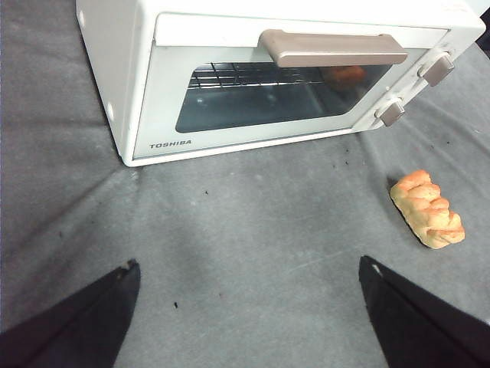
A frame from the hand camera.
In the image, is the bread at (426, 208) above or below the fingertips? The bread at (426, 208) appears above the fingertips in the image.
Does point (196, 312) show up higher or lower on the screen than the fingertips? In the 2D image, point (196, 312) appears lower than the fingertips.
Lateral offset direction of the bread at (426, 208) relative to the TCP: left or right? Pretty sure it's right.
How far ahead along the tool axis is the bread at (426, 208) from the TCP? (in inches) 11.7 inches or so.
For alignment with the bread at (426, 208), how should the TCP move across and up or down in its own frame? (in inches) Move 8.7 inches right and 4.4 inches down.
